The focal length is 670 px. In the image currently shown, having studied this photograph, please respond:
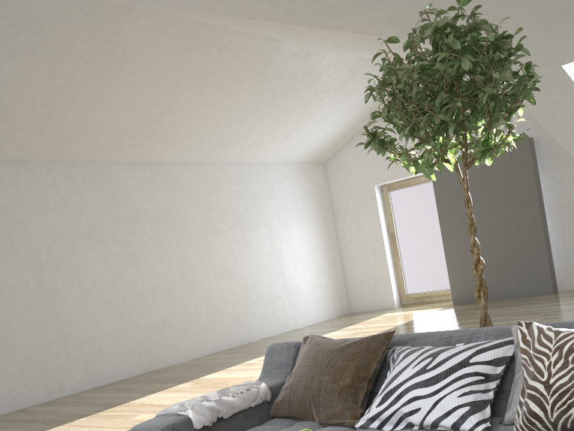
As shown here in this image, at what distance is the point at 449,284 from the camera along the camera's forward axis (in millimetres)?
10904

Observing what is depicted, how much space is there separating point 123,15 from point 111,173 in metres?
2.69

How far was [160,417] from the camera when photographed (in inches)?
102

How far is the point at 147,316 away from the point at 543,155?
19.7 ft

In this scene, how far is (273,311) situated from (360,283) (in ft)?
6.64

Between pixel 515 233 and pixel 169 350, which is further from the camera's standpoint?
pixel 515 233

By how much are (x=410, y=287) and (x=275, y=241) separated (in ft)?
8.25

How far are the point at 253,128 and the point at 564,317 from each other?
507cm

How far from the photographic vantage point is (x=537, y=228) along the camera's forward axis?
9358 mm

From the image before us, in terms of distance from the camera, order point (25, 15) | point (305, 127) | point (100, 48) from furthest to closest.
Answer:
point (305, 127), point (100, 48), point (25, 15)

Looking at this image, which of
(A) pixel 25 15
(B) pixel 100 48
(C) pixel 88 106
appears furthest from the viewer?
(C) pixel 88 106

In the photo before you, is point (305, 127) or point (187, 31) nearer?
point (187, 31)

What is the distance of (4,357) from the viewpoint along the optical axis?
7.35 meters

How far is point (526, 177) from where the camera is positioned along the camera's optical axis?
9445mm

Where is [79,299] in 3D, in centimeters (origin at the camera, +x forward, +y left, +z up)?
(814, 252, -103)

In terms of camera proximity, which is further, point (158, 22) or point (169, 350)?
point (169, 350)

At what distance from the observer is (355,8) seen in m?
6.02

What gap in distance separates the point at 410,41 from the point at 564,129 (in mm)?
5602

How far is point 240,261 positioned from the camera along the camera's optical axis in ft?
33.6

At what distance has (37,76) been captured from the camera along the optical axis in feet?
22.4

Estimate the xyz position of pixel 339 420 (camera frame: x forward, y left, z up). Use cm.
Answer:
(246, -20, -78)

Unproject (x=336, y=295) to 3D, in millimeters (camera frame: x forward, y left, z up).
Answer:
(11811, -885, -1427)

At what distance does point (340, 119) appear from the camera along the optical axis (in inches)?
428
